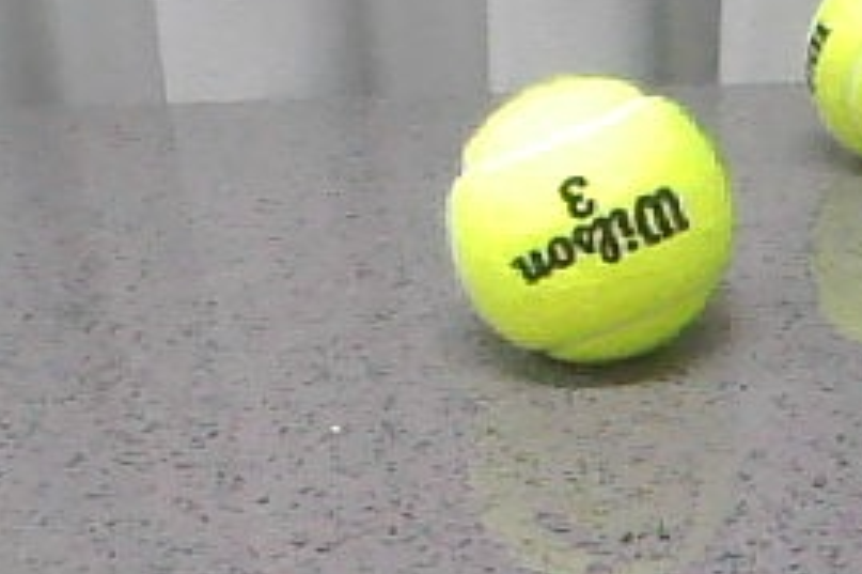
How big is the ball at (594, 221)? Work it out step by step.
Physical span ~ 6.9 cm
Opposite edges: (447, 221), (732, 221)
Span in pixels = 732 - 447 = 285 px
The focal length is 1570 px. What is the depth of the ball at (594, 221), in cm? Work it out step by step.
Distance from the camera = focal length * physical span / span in pixels = 1570 * 6.9 / 285 = 38.0 cm
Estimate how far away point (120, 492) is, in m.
0.349
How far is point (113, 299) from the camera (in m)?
0.463
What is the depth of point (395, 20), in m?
0.667
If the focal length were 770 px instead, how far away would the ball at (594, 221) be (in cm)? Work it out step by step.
Distance from the camera = focal length * physical span / span in pixels = 770 * 6.9 / 285 = 18.6 cm
